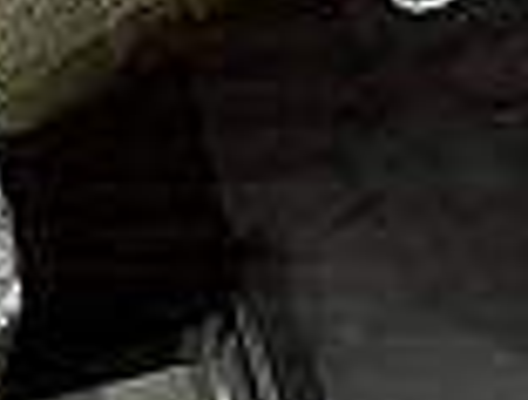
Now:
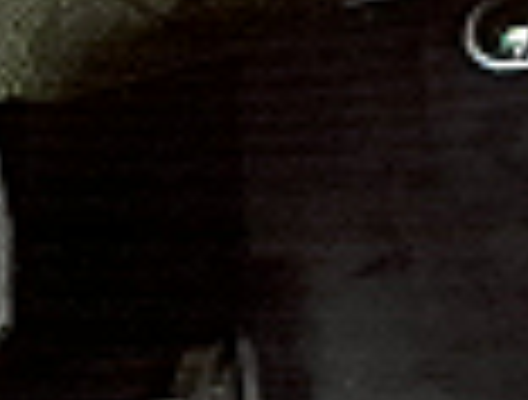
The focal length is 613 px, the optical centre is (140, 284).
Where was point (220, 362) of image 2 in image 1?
[219, 333]
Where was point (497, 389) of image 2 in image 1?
[491, 305]
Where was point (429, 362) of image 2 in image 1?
[421, 294]
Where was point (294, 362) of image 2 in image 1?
[291, 322]
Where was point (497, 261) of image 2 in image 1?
[463, 184]
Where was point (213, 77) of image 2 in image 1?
[161, 75]
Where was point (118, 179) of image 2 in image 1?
[89, 188]
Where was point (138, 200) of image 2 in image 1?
[112, 203]
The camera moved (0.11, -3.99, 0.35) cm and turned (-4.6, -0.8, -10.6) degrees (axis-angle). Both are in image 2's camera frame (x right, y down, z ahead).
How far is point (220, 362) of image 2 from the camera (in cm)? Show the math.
In image 1: (219, 333)
Lens distortion: small
Corrected for the turn = (219, 333) rotated by (4.6, 0.8, 10.6) degrees = (222, 298)
Disparity in y = 298 - 362 = -64 px
Pixels from centre = 298 - 284 = 14 px
Depth = (focal length * move down - pixels from centre * move ahead) / disparity = (613 * (-3.99) - 14 * 0.35) / (-64) = (-2445.87 - 4.9) / (-64) = -2450.77 / (-64) = 38.3 cm
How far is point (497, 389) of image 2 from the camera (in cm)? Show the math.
In image 1: (491, 305)
Lens distortion: small
Corrected for the turn = (491, 305) rotated by (4.6, 0.8, 10.6) degrees = (496, 321)
Disparity in y = 321 - 389 = -68 px
Pixels from centre = 321 - 284 = 37 px
Depth = (focal length * move down - pixels from centre * move ahead) / disparity = (613 * (-3.99) - 37 * 0.35) / (-68) = (-2445.87 - 12.95) / (-68) = -2458.82 / (-68) = 36.2 cm
